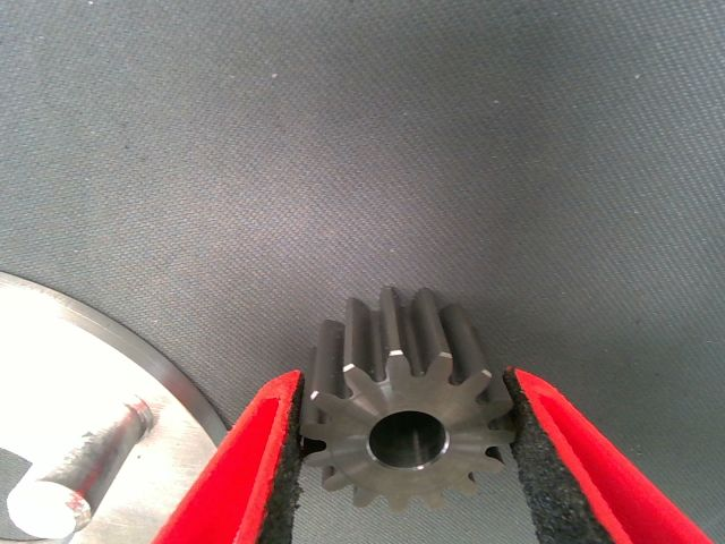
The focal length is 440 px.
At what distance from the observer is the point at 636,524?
0.061 meters

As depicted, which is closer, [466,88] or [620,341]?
[466,88]

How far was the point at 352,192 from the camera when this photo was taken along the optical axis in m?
0.086

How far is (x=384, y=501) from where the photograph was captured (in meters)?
0.126

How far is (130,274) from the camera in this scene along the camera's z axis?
9.2 cm

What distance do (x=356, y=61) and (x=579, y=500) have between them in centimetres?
7.8

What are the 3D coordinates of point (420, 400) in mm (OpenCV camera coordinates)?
(10, 21, 78)

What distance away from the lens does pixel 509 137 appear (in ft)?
0.270

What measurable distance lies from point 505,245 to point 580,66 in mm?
35

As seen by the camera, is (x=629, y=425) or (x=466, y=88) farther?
(x=629, y=425)

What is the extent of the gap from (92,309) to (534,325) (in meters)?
0.099

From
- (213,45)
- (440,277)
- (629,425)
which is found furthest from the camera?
(629,425)

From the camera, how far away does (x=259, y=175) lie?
0.084 meters

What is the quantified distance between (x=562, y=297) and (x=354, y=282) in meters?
0.047

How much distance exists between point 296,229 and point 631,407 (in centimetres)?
9.7

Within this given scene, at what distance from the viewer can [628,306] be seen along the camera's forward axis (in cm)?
9.9

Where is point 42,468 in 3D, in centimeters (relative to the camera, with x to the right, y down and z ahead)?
(-5.9, 3.4, 7.8)

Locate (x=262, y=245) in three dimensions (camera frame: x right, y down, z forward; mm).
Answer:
(-22, -7, 90)

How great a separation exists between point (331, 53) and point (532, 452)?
0.260 ft

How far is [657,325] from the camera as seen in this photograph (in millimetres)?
102

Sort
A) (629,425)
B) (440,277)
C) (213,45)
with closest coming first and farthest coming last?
1. (213,45)
2. (440,277)
3. (629,425)

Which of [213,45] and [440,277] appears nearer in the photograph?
[213,45]

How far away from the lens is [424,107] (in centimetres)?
8.0
